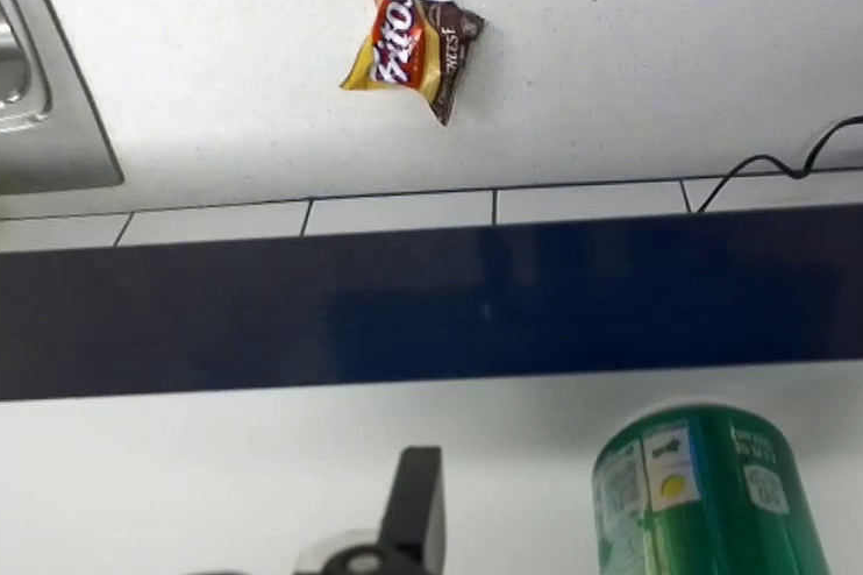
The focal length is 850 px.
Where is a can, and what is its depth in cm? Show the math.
Pixel: (707, 529)
Edge pixels: (596, 544), (814, 526)
Apparent size = sqrt((814 - 596)^2 + (544 - 526)^2) = 219 px
Real size ≈ 5.3 cm
Depth = focal length * real size / apparent size = 850 * 5.3 / 219 = 20.6 cm
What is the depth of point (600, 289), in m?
0.251
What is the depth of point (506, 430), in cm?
23.7
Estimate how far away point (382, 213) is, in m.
0.918
